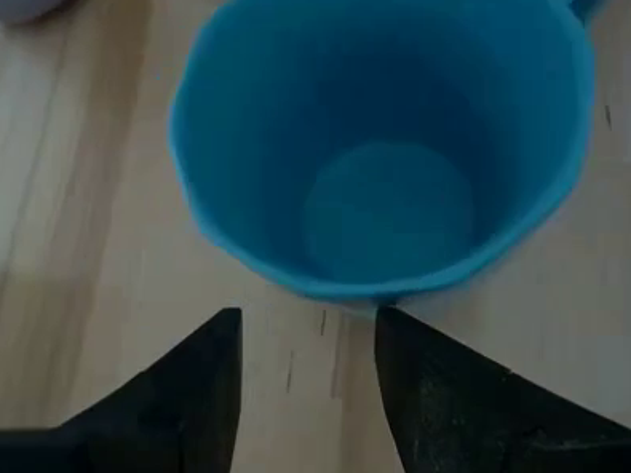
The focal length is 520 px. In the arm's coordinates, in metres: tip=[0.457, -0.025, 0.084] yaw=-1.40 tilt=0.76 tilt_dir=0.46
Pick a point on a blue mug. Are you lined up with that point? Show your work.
Blue mug: pixel (380, 122)
Where the gripper would land, going straight down: (361, 382)
Offset right in the picture ≈ 0.016 m
Offset up in the picture ≈ 0.086 m
Picture right, in the arm's axes = (cos(yaw), sin(yaw)) = (cos(-1.40), sin(-1.40)) = (0.170, -0.985)
Picture up, in the arm's axes = (-sin(yaw), cos(yaw)) = (0.985, 0.170)
Move = offset right × picture right + offset up × picture up = 0.016 × (0.170, -0.985) + 0.086 × (0.985, 0.170) = (0.087, -0.001) m
New position = tip + move = (0.457, -0.025) + (0.087, -0.001) = (0.544, -0.026) m
Distance to move = √(0.087² + (-0.001)²) = 0.087 m
Lined up (within 0.02 m)? 0.087 ≥ 0.02, so no
